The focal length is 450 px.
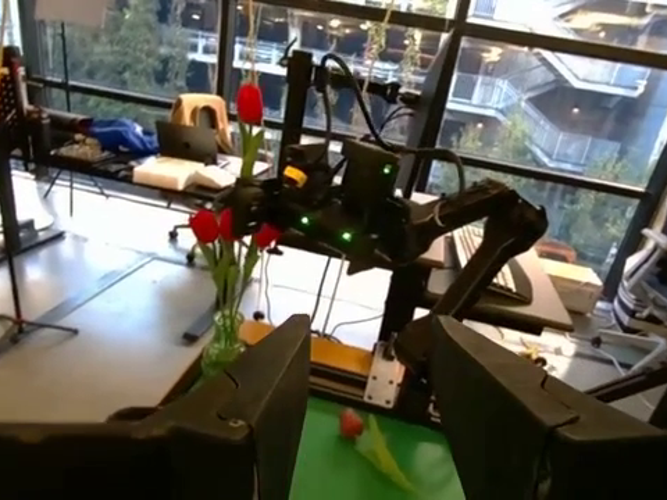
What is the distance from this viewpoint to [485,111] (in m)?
3.230

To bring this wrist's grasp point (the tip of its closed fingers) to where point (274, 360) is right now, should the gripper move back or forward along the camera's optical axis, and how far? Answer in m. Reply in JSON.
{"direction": "back", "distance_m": 0.032}

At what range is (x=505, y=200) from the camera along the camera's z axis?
653 mm

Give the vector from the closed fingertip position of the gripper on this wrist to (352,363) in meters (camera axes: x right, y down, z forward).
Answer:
(0.025, 0.192, 0.732)

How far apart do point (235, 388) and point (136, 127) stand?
2.703 meters

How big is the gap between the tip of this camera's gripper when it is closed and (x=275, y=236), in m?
0.474

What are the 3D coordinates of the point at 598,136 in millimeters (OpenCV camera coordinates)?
(1873, -801, 3163)

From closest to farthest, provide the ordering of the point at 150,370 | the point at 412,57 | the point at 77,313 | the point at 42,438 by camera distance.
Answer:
the point at 42,438, the point at 150,370, the point at 77,313, the point at 412,57

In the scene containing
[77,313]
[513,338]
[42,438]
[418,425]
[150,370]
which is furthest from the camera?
[513,338]

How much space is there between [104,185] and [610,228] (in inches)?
155.55

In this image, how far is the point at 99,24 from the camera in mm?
2920

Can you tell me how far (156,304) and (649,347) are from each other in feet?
9.462

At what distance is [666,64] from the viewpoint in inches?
114.46

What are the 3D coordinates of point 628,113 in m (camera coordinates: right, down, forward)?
(2.034, -0.942, 3.076)

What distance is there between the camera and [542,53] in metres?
3.028

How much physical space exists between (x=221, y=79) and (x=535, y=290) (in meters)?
2.892

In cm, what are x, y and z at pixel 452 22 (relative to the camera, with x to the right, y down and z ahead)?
(79.9, -152.8, 302.0)

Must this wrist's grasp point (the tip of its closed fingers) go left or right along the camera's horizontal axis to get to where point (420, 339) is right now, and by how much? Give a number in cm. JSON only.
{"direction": "right", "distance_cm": 12.9}

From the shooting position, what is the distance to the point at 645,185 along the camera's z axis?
126.45 inches

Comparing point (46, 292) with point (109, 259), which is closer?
point (46, 292)

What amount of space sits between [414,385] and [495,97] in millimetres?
2957

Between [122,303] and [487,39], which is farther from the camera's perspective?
[487,39]

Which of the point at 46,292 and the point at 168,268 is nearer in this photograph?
the point at 46,292

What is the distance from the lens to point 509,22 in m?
2.968

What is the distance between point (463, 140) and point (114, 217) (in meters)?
2.659

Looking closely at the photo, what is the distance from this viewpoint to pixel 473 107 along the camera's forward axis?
3.233 metres

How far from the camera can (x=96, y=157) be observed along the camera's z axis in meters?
2.042
